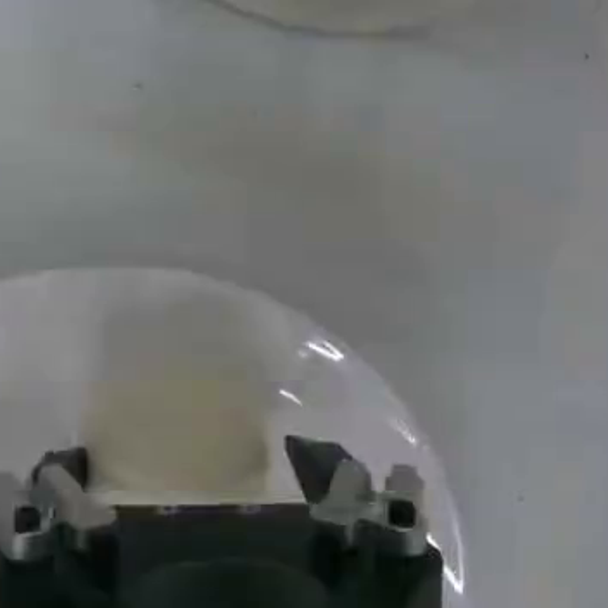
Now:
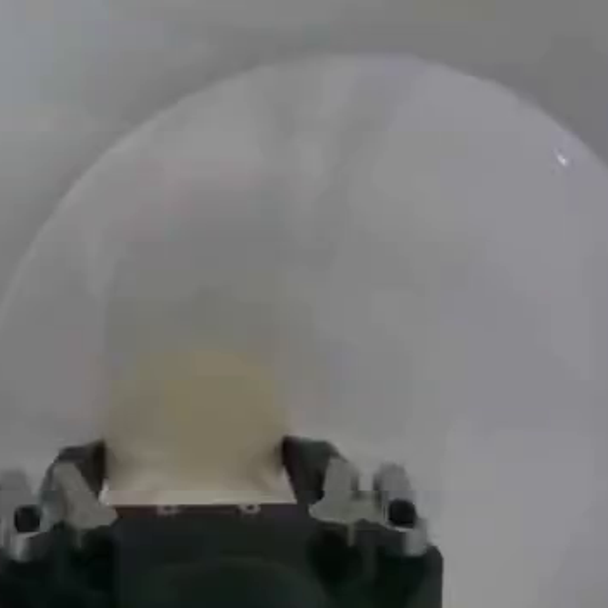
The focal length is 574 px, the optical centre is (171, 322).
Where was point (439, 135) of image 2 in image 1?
[226, 339]
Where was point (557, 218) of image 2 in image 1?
[345, 429]
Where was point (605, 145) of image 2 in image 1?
[413, 344]
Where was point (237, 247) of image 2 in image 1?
[6, 440]
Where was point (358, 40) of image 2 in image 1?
[163, 226]
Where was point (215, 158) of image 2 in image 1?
out of view
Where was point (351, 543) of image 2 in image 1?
on the gripper
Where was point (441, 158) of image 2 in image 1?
[230, 360]
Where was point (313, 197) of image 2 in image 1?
[92, 392]
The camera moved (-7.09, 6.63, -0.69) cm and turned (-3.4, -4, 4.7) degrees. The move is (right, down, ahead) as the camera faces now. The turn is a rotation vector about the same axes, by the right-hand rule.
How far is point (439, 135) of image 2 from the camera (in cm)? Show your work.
Same point in image 1: (226, 339)
Lens distortion: small
Without the rotation = (226, 339) rotated by (3.4, 4, -4.7) degrees = (267, 299)
Disparity in x = 267 − 439 = -172 px
Pixels from centre = 267 − 171 = 96 px
Depth = (focal length × move right − pixels from centre × move ahead) ÷ disparity = (574 × (-7.09) − 96 × (-0.69)) ÷ (-172) = (-4069.66 − (-66.24)) ÷ (-172) = -4003.42 ÷ (-172) = 23.3 cm
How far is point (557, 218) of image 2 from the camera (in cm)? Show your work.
Same point in image 1: (345, 429)
Lens distortion: small
Without the rotation = (345, 429) rotated by (3.4, 4, -4.7) degrees = (395, 380)
Disparity in x = 395 − 557 = -162 px
Pixels from centre = 395 − 171 = 224 px
Depth = (focal length × move right − pixels from centre × move ahead) ÷ disparity = (574 × (-7.09) − 224 × (-0.69)) ÷ (-162) = (-4069.66 − (-154.56)) ÷ (-162) = -3915.1 ÷ (-162) = 24.2 cm
